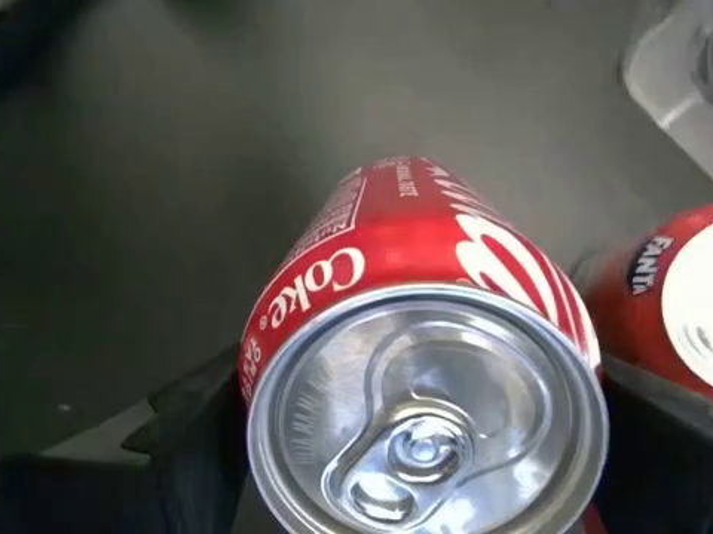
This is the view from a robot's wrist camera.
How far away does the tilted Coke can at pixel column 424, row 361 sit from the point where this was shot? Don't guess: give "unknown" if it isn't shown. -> About 2.8 in.
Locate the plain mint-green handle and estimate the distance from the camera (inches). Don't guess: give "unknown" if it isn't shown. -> unknown
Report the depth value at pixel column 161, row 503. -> The depth is 2.3 in.
